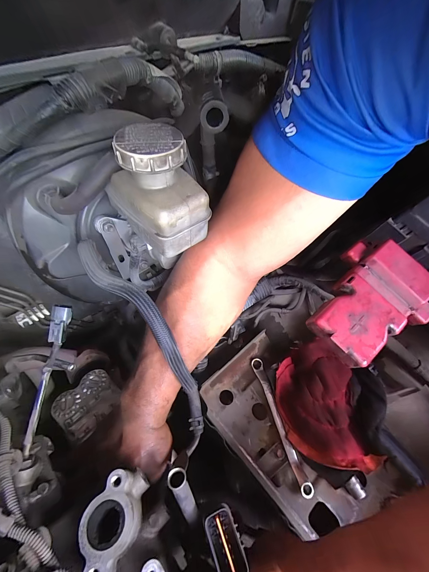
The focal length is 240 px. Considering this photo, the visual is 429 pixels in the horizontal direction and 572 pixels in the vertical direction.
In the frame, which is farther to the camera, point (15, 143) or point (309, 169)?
point (15, 143)

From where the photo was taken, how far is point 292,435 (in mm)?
316

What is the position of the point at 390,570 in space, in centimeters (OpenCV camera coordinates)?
(11.7, 18.9, 16.3)

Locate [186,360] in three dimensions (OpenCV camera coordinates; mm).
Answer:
(-32, 86, 282)

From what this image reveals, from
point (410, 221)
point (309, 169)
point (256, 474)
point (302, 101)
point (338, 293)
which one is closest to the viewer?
point (302, 101)

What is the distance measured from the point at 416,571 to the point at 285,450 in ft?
0.53

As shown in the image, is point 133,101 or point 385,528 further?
point 133,101

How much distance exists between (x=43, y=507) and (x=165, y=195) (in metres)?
0.31

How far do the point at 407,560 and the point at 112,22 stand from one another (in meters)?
0.50

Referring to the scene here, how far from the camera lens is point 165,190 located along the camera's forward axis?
0.21 metres

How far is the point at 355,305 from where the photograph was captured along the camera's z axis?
18.5cm

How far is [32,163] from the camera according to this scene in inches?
8.68

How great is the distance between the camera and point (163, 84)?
0.913 feet

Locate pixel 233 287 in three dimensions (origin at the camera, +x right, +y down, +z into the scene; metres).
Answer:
(0.020, 0.002, 0.262)

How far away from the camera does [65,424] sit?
34.7 centimetres

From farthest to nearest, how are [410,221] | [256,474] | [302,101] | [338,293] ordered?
[256,474] > [410,221] > [338,293] > [302,101]

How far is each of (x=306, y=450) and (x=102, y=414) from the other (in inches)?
11.21

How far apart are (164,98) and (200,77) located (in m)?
0.07

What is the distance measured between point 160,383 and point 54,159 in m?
0.25

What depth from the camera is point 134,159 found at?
0.18 meters

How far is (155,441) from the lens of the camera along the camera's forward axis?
28.6 centimetres

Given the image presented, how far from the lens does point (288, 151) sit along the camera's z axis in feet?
0.60

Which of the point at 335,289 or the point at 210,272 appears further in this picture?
the point at 210,272
